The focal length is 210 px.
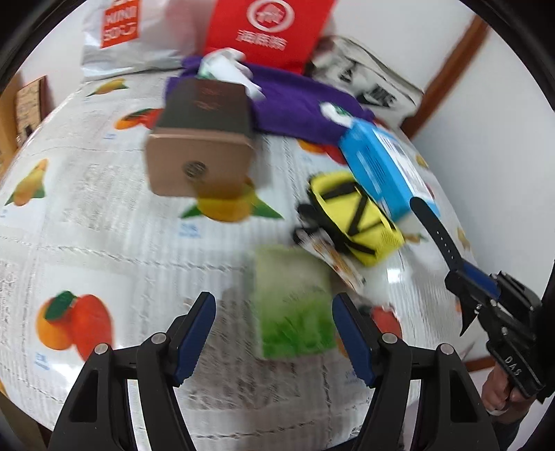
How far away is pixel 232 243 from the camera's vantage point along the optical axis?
6.41 inches

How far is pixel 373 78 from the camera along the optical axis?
1.183 ft

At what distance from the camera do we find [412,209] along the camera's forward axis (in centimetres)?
15.2

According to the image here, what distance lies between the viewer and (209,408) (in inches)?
3.88

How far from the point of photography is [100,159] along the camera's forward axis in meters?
0.15

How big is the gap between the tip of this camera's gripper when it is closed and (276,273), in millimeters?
15

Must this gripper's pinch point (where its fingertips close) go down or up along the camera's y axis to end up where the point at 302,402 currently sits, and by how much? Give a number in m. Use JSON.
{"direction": "down", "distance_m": 0.079}

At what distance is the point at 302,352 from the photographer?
4.74 inches

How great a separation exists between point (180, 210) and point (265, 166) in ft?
0.34

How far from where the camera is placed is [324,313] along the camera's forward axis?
5.22 inches

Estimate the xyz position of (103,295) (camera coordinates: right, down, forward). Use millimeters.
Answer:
(-116, 37, 107)

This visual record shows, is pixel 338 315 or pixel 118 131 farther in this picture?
pixel 118 131

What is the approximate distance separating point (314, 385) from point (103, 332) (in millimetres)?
151

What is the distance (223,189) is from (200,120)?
0.06 m

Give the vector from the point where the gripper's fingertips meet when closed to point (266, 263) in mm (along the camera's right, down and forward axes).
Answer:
(-5, -21, 2)

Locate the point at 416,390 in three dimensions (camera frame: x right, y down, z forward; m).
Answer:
(0.152, 0.159, 0.145)

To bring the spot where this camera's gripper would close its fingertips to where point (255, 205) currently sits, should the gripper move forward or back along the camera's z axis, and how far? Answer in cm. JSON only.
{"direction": "forward", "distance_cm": 5.9}

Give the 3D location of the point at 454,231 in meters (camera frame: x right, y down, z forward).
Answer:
(0.388, -0.019, 0.337)

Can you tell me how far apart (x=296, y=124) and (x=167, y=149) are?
0.582ft

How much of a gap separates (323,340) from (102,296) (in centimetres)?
15.3

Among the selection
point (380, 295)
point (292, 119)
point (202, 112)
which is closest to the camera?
point (202, 112)

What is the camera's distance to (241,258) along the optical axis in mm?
159

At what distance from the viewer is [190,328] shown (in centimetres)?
8.0

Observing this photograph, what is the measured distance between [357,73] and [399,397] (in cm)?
56.6

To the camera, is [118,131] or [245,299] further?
[118,131]

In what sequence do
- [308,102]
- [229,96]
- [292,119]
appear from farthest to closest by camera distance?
[308,102] > [292,119] > [229,96]

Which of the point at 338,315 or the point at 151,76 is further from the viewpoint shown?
the point at 151,76
